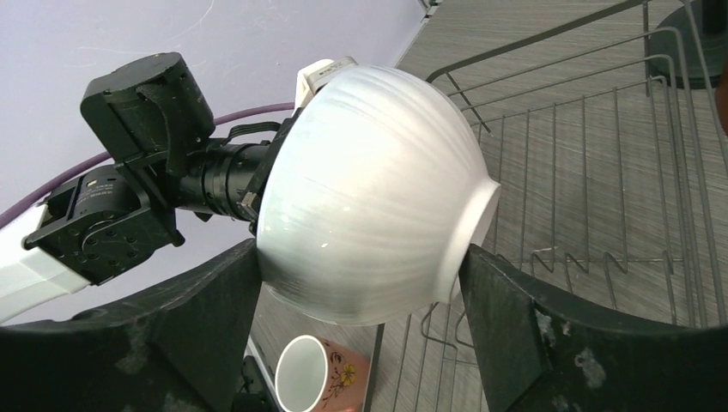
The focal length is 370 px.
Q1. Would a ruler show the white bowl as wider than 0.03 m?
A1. yep

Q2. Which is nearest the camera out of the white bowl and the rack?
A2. white bowl

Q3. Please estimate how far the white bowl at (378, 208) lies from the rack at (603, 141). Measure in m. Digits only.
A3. 0.386

